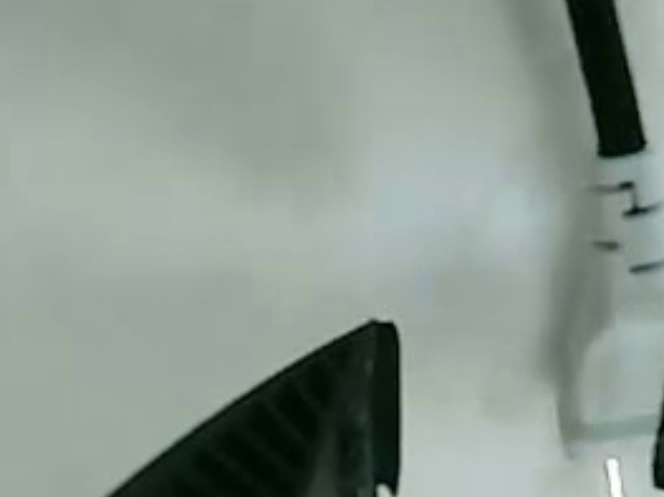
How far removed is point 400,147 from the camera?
0.132 meters

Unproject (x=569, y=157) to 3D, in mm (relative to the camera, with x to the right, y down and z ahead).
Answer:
(28, -11, 131)

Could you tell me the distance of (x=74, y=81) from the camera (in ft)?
0.431

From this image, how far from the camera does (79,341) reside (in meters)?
0.146

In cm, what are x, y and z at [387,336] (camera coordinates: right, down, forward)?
(0.6, 1.0, 12.9)

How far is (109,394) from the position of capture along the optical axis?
149mm

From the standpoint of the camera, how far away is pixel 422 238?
13.7 centimetres

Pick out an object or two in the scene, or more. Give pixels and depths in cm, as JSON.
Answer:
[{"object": "white two-prong plug", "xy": [619, 346], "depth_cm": 14.1}]

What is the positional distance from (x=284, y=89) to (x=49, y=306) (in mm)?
40

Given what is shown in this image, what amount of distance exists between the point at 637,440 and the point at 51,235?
3.07 inches

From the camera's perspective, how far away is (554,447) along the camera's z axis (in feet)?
0.487

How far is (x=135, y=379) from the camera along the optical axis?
5.82 inches

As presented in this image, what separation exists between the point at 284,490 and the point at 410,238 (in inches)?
1.64

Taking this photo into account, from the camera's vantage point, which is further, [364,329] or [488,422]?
[488,422]

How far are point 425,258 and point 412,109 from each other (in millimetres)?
19

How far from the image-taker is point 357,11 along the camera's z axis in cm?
12.6
